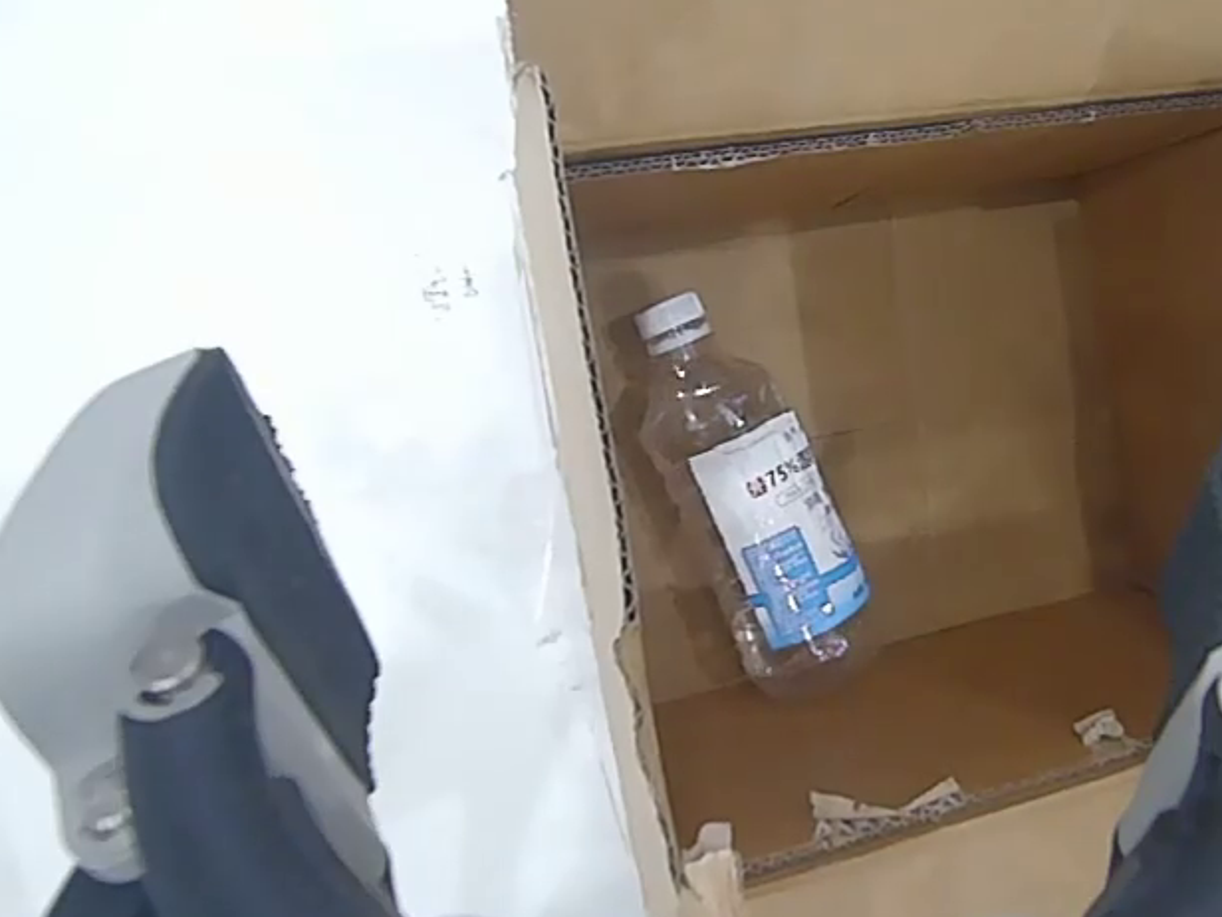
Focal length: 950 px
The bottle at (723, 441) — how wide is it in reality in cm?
about 5.9 centimeters

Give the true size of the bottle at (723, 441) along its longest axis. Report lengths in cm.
about 18.1 centimeters

